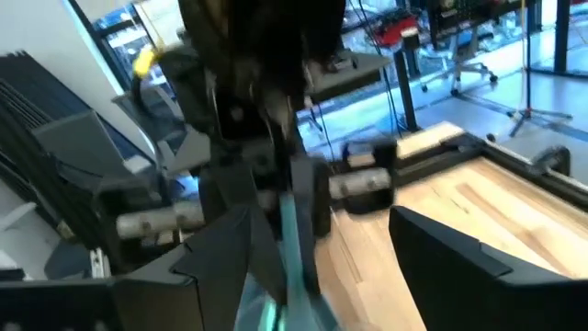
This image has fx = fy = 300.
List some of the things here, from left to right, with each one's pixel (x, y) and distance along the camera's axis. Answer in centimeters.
- red bag: [391, 35]; 227.0 cm
- office chair: [464, 46]; 289.1 cm
- black tripod: [526, 114]; 218.1 cm

